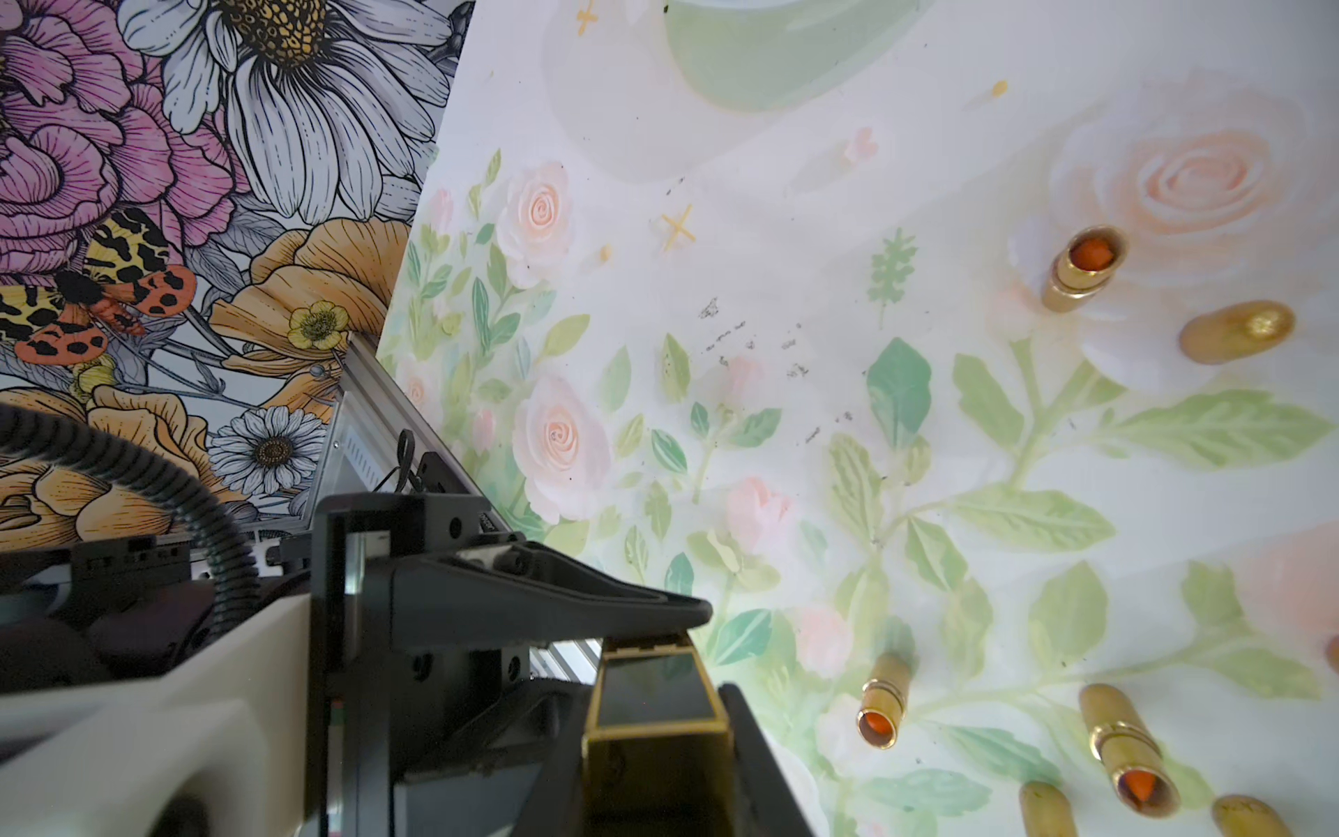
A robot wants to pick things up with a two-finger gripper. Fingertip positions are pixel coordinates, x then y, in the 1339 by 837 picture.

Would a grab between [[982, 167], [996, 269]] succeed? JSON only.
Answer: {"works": false, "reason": "misses"}

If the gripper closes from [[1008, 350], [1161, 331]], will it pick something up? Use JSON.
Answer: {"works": false, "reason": "misses"}

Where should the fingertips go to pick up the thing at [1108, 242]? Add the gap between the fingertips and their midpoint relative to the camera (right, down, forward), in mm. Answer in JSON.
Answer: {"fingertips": [[1025, 255], [1134, 301]], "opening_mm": 40, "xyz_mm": [171, -61, 190]}

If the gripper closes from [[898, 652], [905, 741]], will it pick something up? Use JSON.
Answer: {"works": true}

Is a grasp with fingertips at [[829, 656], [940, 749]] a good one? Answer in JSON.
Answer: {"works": true}

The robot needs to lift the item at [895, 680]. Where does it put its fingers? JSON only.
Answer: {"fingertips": [[845, 674], [932, 719]]}

